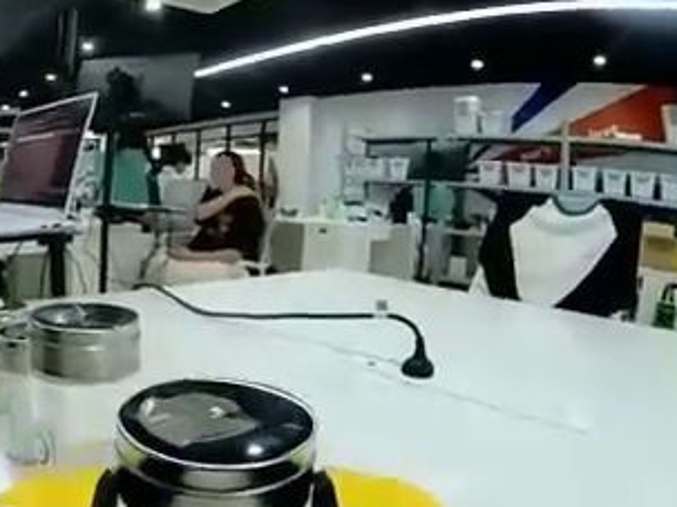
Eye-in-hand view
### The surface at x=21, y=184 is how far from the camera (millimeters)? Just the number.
815

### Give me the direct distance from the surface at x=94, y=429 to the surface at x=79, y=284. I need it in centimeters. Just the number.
212.2

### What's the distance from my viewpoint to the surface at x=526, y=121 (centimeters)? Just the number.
513.2

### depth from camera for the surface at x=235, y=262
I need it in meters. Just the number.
2.424

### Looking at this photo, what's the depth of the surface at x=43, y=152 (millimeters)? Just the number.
789

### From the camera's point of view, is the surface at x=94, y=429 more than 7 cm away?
yes

